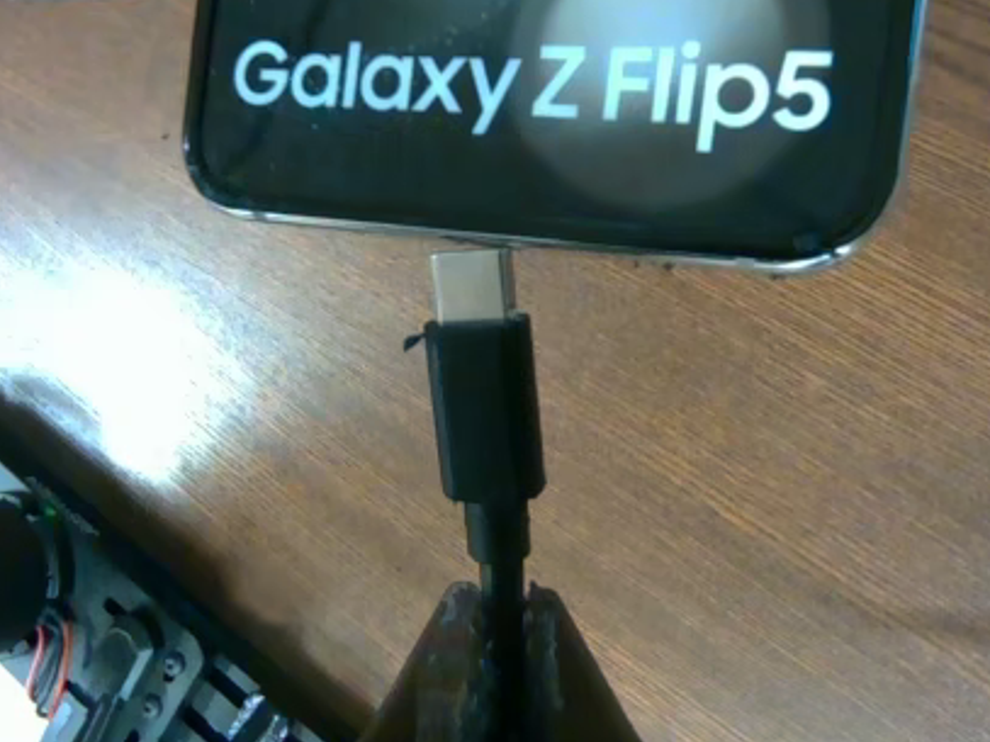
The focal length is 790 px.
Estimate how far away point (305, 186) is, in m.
0.082
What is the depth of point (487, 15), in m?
0.077
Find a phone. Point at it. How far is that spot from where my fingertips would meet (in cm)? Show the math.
Where the fingertips would meet: pixel (512, 626), depth ≈ 9.5 cm
Phone: pixel (599, 74), depth ≈ 7.5 cm
Forward = object depth − fingertip depth = 7.5 − 9.5 = -2.0 cm
Right of the fingertips ≈ 0.8 cm
Down from the fingertips ≈ -6.0 cm
Distance = √(forward² + right² + down²) = √((-2.0)² + 0.8² + (-6.0)²) = 6.4 cm
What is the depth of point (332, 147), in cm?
8.1
